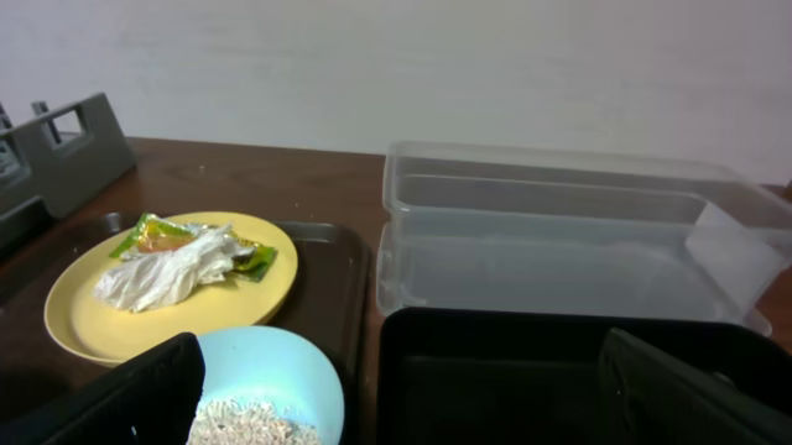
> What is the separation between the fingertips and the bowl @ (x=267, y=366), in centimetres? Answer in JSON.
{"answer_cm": 18.4}
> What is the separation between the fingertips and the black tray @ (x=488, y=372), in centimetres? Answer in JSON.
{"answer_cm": 21.4}
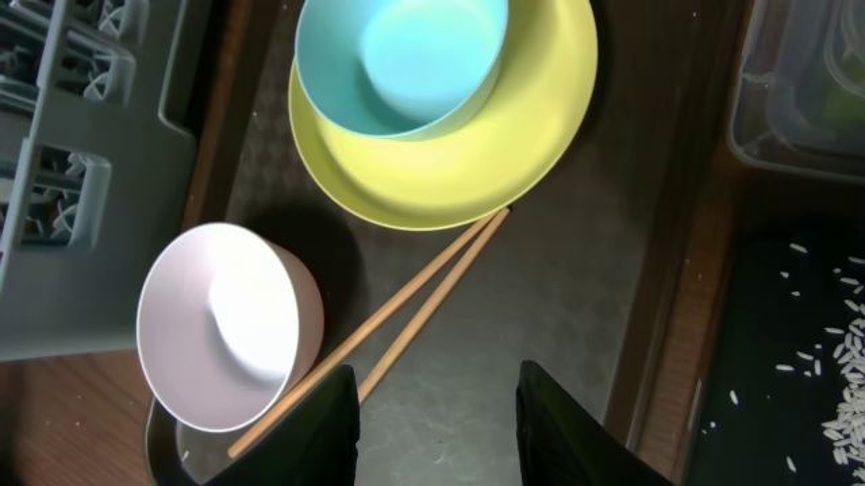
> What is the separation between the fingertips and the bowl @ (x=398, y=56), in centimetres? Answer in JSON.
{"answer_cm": 23.7}
